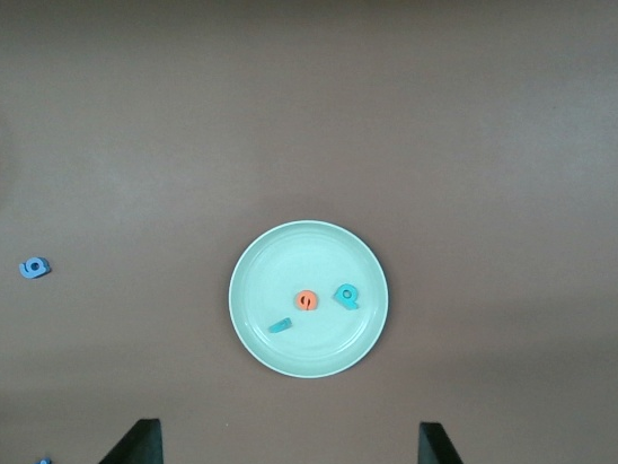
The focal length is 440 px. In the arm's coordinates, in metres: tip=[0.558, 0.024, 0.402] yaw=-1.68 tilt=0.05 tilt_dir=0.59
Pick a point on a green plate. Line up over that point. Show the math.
Green plate: at (306, 254)
Spot straight below the gripper: (322, 295)
Offset right in the picture: about -0.020 m
Offset up in the picture: about 0.052 m
Picture right, in the arm's axes = (cos(yaw), sin(yaw)) = (cos(-1.68), sin(-1.68)) = (-0.109, -0.994)
Picture up, in the arm's axes = (-sin(yaw), cos(yaw)) = (0.994, -0.109)
Move = offset right * picture right + offset up * picture up = -0.020 * (-0.109, -0.994) + 0.052 * (0.994, -0.109) = (0.054, 0.014) m
Goal = tip + move = (0.558, 0.024) + (0.054, 0.014) = (0.612, 0.038) m
Distance to move = sqrt(0.054^2 + 0.014^2) = 0.056 m
Lined up before the move (within 0.02 m)? 0.056 >= 0.02, so no
